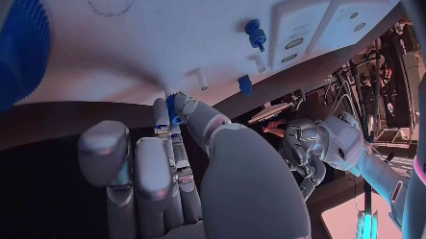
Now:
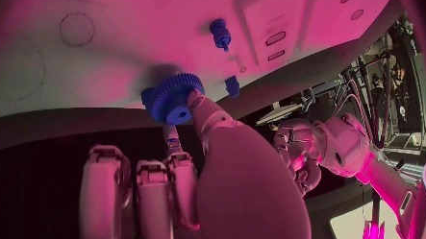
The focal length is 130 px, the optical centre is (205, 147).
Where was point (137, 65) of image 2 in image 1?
[165, 55]
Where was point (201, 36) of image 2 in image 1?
[234, 35]
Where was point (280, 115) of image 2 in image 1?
[271, 114]
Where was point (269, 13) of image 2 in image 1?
[297, 22]
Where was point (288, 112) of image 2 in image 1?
[278, 111]
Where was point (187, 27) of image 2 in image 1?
[227, 22]
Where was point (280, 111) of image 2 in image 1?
[271, 110]
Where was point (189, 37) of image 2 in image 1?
[225, 33]
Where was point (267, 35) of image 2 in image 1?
[289, 40]
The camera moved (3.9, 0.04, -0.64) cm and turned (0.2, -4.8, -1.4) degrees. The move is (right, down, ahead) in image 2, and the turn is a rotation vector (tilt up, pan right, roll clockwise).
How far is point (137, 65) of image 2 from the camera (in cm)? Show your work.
Same point in image 1: (165, 55)
Lens distortion: too large to triangulate
Estimated depth ~ 9.8 cm
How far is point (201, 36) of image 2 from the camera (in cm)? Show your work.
Same point in image 1: (234, 35)
Lens distortion: too large to triangulate
Estimated depth ~ 9.8 cm
